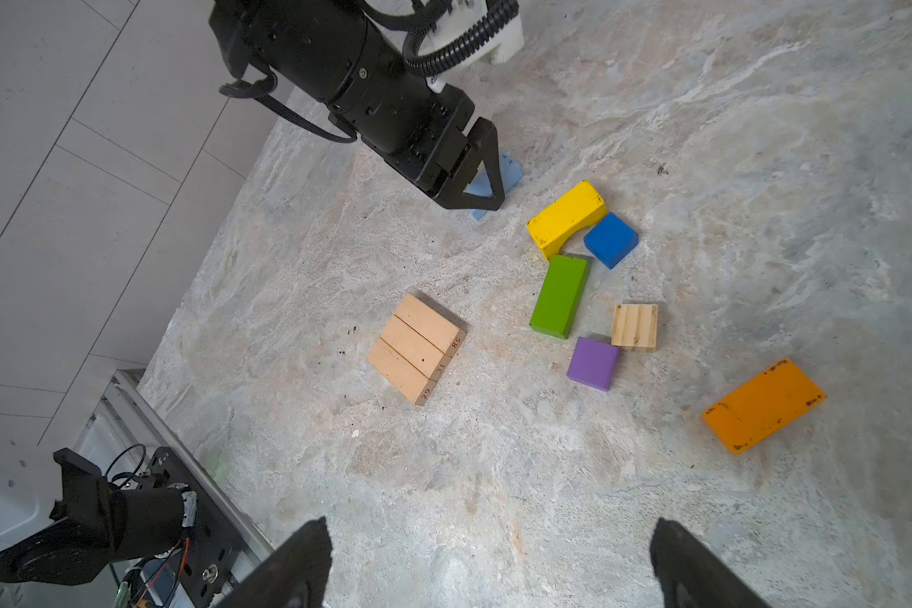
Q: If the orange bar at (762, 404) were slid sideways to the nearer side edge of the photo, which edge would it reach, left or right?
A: right
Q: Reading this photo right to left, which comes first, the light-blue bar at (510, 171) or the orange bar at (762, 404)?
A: the orange bar
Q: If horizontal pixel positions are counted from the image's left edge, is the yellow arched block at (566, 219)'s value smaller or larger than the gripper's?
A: larger
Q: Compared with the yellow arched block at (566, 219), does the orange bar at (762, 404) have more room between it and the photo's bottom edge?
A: no
